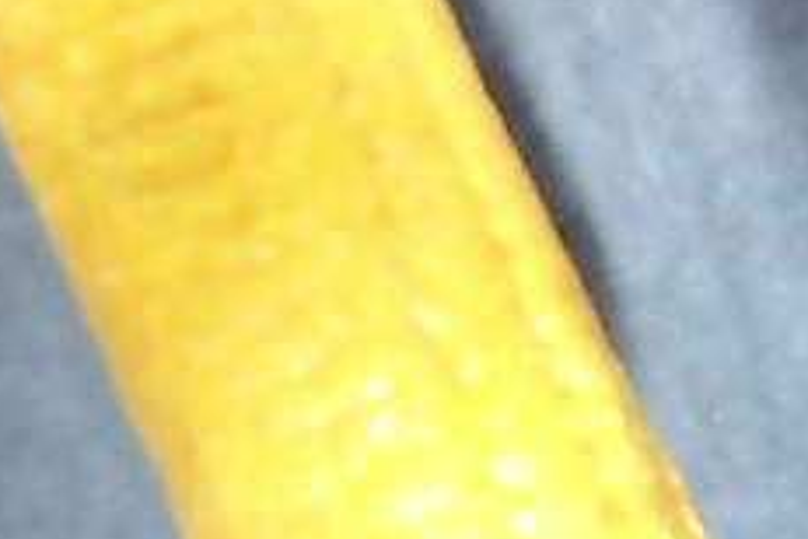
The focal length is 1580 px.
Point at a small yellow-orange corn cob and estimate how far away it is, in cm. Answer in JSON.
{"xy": [264, 141], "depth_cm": 12.5}
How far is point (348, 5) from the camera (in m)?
0.128
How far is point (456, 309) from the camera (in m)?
0.128
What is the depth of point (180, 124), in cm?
12.5
